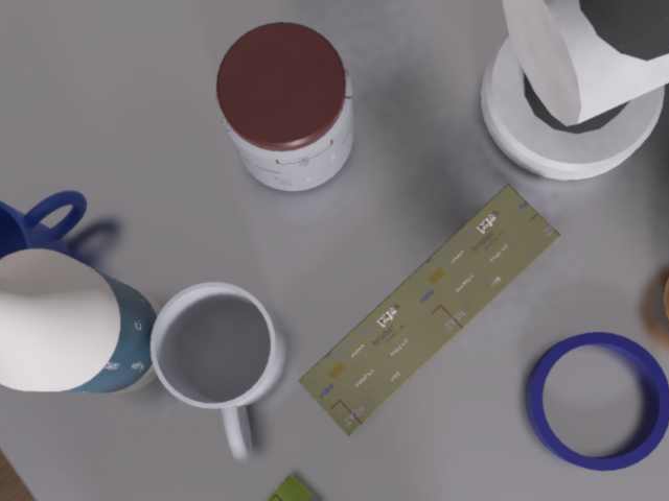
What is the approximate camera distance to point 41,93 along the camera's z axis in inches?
29.02

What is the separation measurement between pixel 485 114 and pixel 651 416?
0.236m

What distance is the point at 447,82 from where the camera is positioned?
0.728m

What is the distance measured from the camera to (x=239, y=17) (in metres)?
0.741

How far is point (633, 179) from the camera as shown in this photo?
2.341ft

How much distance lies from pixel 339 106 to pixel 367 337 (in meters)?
0.158

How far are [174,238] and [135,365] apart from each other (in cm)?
12.6

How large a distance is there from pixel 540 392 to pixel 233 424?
207 millimetres

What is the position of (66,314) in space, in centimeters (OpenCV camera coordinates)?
(-13.5, 3.2, 49.6)

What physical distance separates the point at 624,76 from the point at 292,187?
251 millimetres

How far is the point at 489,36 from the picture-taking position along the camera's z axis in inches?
28.84

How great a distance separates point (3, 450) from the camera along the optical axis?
0.699 metres

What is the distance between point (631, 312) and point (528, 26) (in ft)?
0.776

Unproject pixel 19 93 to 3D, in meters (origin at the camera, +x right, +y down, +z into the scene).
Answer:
(-0.236, -0.118, 0.738)

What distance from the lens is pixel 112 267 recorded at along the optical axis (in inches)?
28.18

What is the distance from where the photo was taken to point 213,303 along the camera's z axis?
27.78 inches

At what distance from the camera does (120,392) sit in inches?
27.30

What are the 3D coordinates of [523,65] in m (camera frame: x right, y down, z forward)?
(0.114, -0.112, 0.607)
